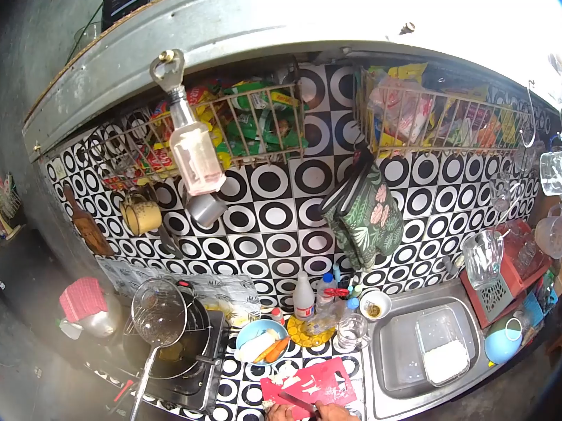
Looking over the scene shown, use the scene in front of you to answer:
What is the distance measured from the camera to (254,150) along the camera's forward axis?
1.000 feet

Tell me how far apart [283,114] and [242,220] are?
0.332 m

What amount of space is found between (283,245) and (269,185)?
19.1cm

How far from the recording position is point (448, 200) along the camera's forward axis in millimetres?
485

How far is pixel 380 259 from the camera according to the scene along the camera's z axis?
2.053 feet

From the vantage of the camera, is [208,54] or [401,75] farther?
[401,75]

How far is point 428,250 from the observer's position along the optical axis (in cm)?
59.6

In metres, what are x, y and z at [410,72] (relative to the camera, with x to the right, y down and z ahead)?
(0.189, -0.193, 0.219)

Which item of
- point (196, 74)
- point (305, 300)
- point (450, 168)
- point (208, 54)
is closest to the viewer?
point (208, 54)

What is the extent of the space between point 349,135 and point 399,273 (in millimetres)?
524

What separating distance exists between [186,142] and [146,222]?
330mm

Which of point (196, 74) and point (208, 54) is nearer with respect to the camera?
point (208, 54)

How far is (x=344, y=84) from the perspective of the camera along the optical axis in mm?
358

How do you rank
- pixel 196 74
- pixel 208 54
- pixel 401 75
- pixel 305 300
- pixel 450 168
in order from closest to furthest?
pixel 208 54, pixel 401 75, pixel 196 74, pixel 450 168, pixel 305 300

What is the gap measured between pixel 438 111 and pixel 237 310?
34.43 inches

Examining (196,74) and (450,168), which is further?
(450,168)

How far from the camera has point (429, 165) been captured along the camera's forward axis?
0.436 m

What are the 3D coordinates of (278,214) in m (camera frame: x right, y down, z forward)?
(-0.005, 0.010, 0.546)

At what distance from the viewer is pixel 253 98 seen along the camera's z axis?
25.1 cm

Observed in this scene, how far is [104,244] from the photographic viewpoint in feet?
2.124

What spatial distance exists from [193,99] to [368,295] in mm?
801

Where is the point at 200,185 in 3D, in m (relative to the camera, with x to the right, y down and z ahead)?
(-0.064, -0.019, 0.162)

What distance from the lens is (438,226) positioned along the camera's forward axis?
0.541m
